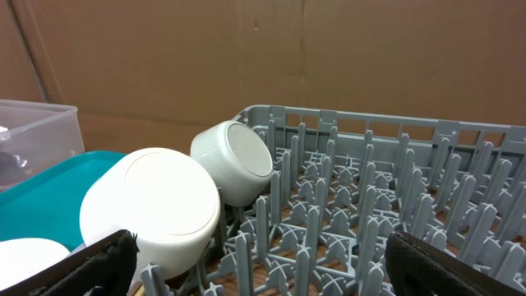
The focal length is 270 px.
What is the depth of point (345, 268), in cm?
28.6
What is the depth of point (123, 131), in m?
0.685
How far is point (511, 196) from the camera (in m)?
0.355
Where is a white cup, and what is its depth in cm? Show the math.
Position in the image: (152, 197)
Edges: (102, 176), (204, 248)
Apparent size = sqrt((204 - 102)^2 + (248 - 176)^2) = 125 px
True size: about 10.3 cm
Distance from the camera = focal length * true size / apparent size = 270 * 10.3 / 125 = 22.2 cm
